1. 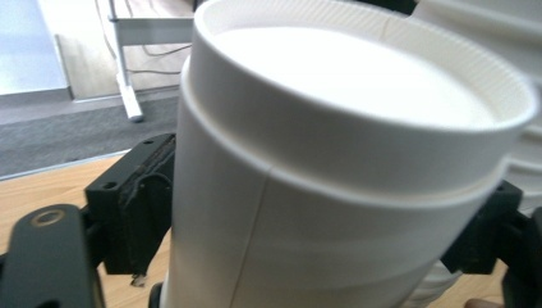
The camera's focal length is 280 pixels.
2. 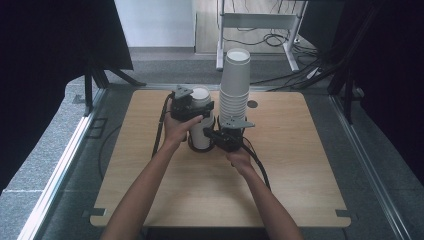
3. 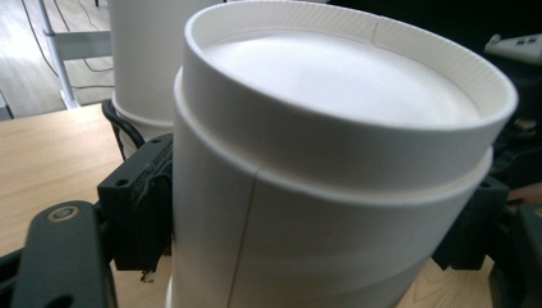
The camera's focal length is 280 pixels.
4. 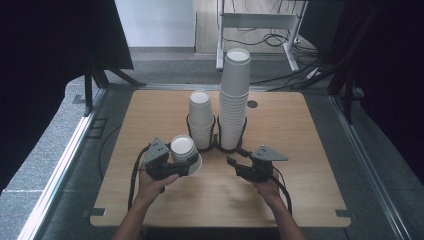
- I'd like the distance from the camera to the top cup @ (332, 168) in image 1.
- 46 millimeters
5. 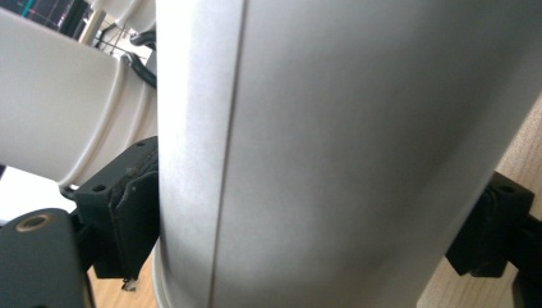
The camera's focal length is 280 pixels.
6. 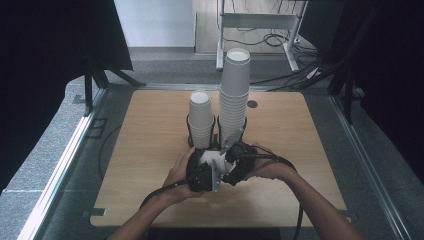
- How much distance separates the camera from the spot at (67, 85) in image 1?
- 1438 millimeters
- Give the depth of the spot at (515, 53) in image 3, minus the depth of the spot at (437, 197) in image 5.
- 147 millimeters
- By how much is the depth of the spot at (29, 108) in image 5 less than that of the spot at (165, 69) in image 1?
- 1806 millimeters
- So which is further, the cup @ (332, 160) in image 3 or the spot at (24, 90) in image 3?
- the spot at (24, 90) in image 3
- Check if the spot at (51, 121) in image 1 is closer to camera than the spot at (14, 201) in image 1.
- no
